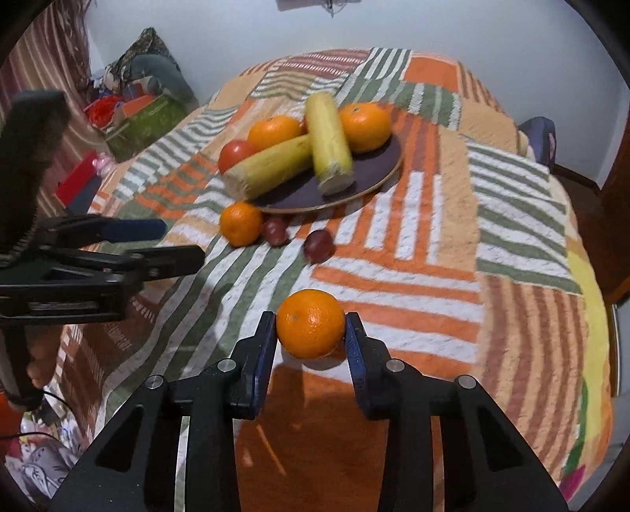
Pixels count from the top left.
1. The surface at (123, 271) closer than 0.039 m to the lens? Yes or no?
No.
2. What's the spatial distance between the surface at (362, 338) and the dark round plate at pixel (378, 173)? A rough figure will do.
0.16 m.
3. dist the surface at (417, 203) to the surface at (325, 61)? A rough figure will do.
0.49 m.
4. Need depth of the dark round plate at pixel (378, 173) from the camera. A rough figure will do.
0.20 m.
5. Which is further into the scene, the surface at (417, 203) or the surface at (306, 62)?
The surface at (306, 62).
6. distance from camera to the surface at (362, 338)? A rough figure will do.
0.09 m.
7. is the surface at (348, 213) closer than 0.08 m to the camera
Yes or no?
No.
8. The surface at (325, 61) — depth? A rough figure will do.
0.42 m.
